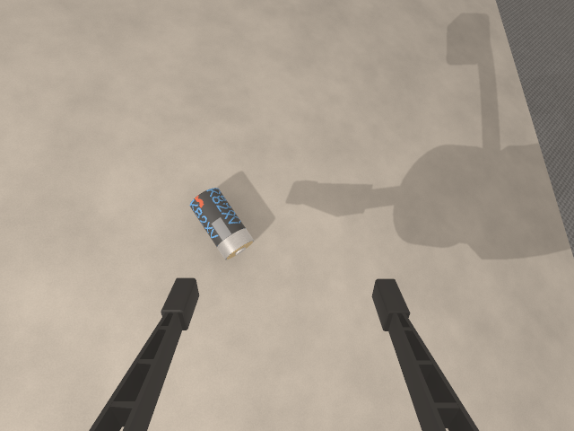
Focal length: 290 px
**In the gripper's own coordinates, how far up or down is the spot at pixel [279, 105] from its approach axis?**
Shift 5.1 centimeters up to line up.

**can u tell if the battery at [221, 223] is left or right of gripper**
Easy: left.

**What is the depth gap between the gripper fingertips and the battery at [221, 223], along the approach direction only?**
7.1 centimeters in the pointing direction.

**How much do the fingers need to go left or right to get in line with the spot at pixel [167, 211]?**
Roughly 9.4 centimeters to the left.

